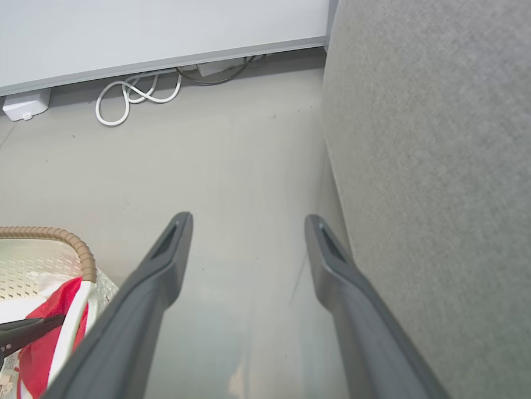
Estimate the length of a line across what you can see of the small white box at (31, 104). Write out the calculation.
Real size ~ 10.1 cm
Edges: (3, 110), (49, 101)
Size in pixels = sqrt((49 - 3)**2 + (110 - 101)**2) = 47 px
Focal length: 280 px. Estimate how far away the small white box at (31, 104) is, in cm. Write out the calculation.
Distance from the camera = focal length * real size / size in pixels = 280 * 10.1 / 47 = 60.2 cm
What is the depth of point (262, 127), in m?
0.551
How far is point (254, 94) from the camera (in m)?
0.611
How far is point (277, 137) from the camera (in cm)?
53.3
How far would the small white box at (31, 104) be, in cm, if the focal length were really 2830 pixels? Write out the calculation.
Distance from the camera = focal length * real size / size in pixels = 2830 * 10.1 / 47 = 608.1 cm
